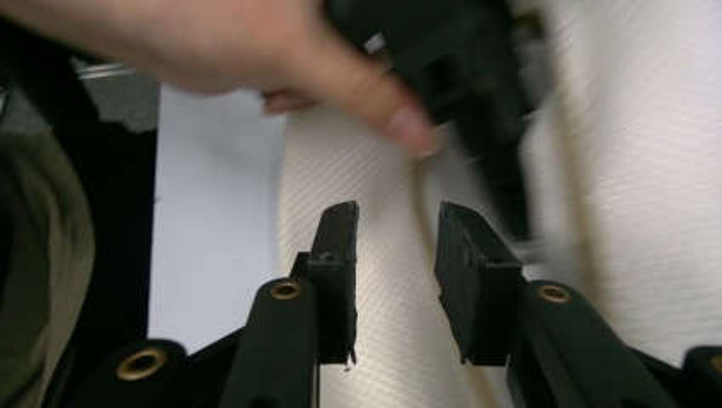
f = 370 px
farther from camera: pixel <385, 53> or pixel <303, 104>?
pixel <303, 104>
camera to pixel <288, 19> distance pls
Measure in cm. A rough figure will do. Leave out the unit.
13
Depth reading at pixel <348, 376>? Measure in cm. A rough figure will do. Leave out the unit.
17
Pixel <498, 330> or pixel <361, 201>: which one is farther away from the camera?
pixel <361, 201>
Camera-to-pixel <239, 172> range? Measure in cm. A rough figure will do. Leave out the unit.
22
